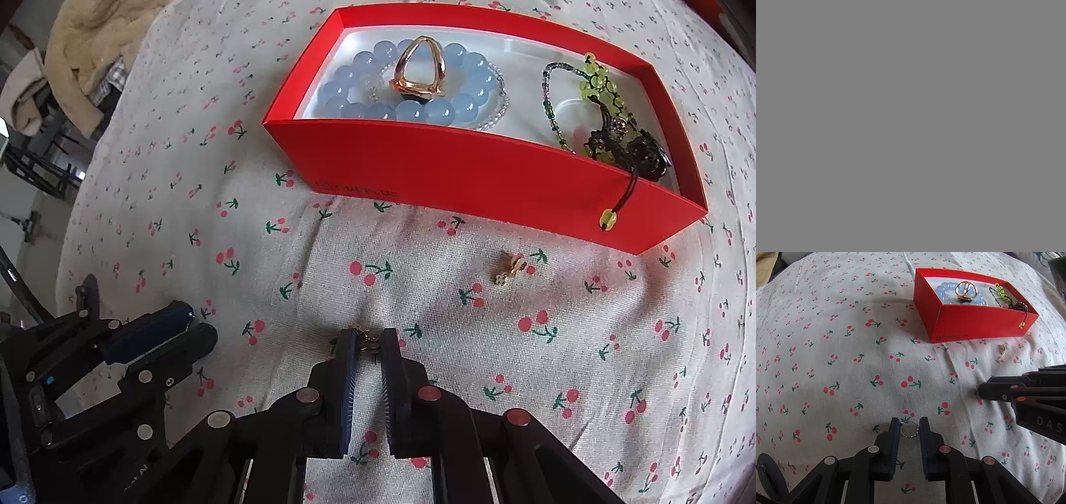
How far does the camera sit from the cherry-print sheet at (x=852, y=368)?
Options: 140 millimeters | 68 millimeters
140 millimeters
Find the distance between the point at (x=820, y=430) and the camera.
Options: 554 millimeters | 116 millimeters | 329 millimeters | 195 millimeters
116 millimeters
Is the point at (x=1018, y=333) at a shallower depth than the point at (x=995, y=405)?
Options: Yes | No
No
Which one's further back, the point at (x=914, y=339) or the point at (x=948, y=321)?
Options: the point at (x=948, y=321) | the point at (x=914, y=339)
the point at (x=914, y=339)
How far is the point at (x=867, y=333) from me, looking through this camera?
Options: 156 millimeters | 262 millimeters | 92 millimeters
156 millimeters
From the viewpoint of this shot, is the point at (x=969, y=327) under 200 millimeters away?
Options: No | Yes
Yes
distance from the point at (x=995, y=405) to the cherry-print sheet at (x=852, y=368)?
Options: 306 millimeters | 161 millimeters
161 millimeters
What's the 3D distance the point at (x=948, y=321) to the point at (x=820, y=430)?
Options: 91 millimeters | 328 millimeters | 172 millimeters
172 millimeters
